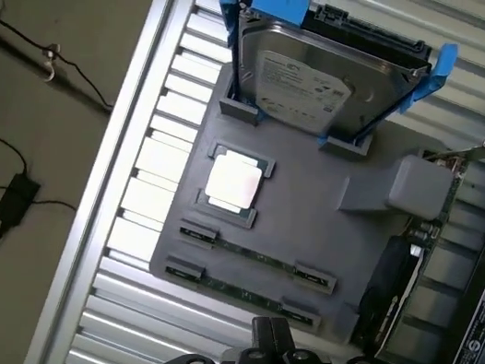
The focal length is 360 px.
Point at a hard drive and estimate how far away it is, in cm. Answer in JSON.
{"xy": [306, 78], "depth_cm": 21.9}
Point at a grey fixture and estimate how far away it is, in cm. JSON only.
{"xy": [306, 222], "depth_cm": 32.7}
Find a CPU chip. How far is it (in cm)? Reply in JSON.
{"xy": [233, 181], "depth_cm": 31.4}
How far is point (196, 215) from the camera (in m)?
0.329
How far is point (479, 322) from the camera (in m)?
0.317
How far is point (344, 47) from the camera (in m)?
0.178
